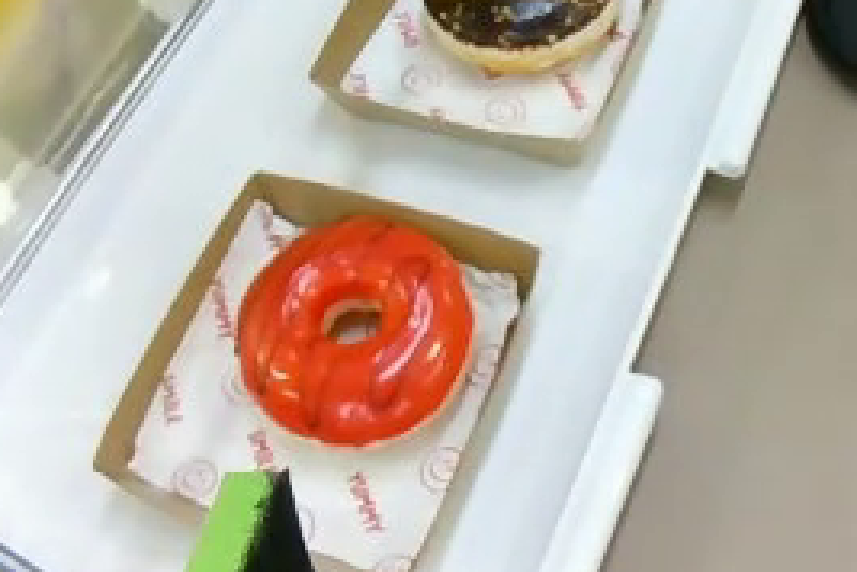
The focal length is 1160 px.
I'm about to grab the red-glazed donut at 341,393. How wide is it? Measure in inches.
~3.5 inches
